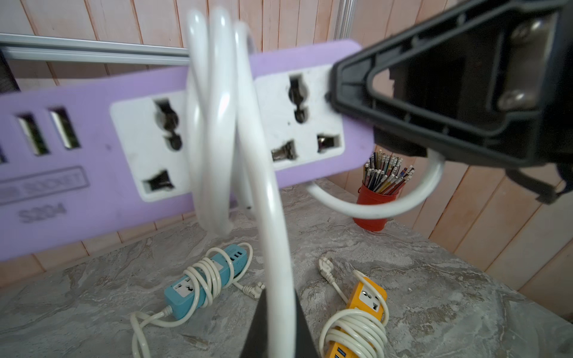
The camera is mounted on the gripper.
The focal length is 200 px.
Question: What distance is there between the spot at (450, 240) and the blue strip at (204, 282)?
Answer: approx. 0.653 metres

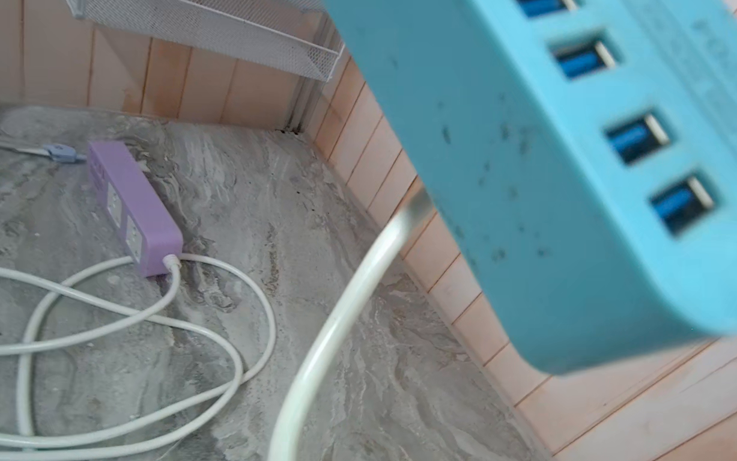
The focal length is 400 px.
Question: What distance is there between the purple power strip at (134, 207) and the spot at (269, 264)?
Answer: approx. 0.157 metres

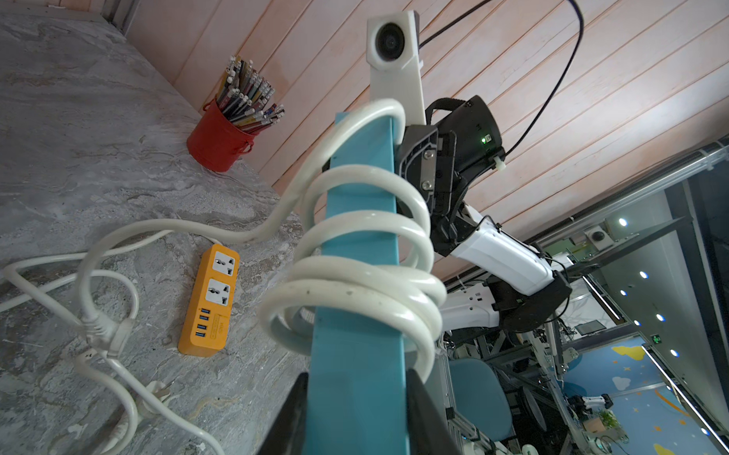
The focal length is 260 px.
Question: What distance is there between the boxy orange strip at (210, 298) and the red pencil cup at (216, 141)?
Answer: approx. 0.286 metres

